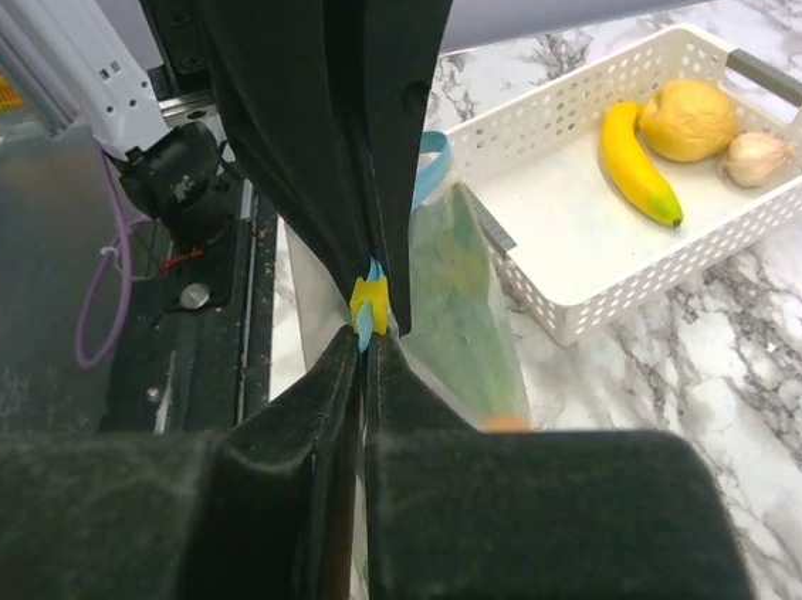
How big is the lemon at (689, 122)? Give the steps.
Real size ≈ 7.9 cm
Opposite edges: (658, 91), (719, 152)
Size in pixels = √((719 − 658)² + (152 − 91)²) = 86 px
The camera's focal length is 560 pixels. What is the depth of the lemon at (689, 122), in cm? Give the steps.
Depth = focal length × real size / size in pixels = 560 × 7.9 / 86 = 51.4 cm
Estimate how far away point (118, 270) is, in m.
0.590
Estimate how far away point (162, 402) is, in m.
0.488
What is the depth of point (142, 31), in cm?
71.7
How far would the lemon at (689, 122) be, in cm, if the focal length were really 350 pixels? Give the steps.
Depth = focal length × real size / size in pixels = 350 × 7.9 / 86 = 32.2 cm
